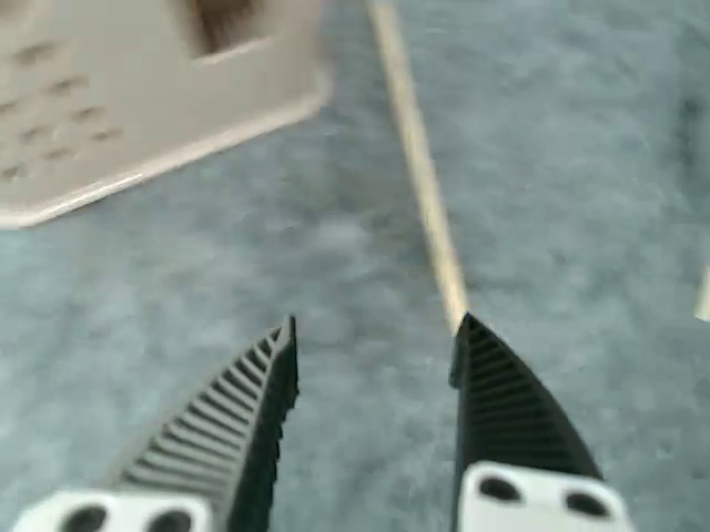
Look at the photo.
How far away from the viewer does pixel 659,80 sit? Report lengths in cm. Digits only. 22.4
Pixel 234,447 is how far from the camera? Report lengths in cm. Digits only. 8.7
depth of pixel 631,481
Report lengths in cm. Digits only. 18.6
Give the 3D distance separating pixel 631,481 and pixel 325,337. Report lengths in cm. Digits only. 12.6
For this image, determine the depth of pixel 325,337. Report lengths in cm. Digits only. 19.2
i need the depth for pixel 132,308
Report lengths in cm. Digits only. 19.1
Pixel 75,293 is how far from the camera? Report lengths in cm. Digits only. 19.2
